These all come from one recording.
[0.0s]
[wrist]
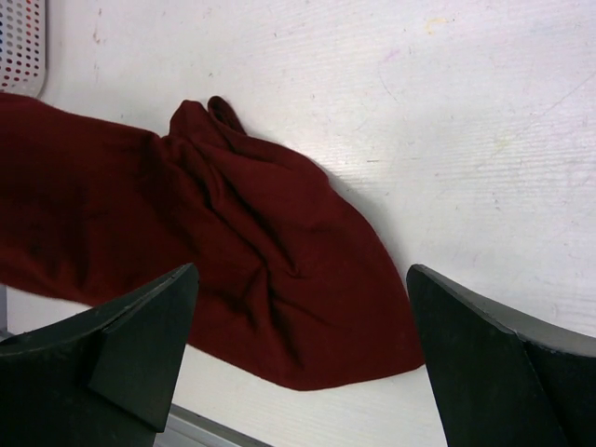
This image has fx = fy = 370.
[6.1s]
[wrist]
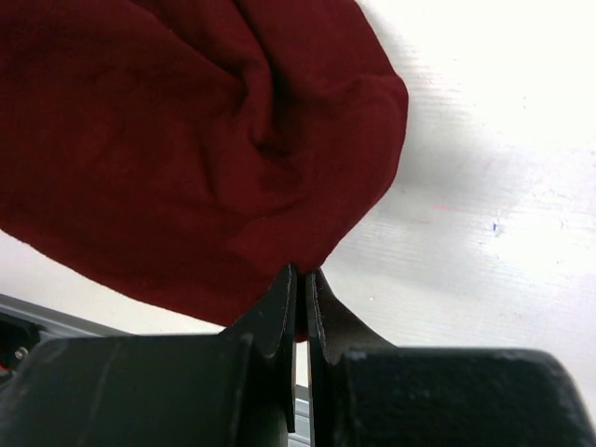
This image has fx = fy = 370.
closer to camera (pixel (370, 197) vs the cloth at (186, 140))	Pixel (370, 197).
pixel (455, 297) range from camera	25 cm.
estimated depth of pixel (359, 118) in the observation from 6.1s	20 cm.
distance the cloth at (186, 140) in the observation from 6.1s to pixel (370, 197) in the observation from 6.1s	12 cm.
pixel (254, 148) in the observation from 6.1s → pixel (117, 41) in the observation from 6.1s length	10 cm.
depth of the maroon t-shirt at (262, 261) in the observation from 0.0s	34 cm.
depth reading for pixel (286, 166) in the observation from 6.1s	21 cm.
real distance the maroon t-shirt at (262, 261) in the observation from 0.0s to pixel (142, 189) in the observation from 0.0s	13 cm.
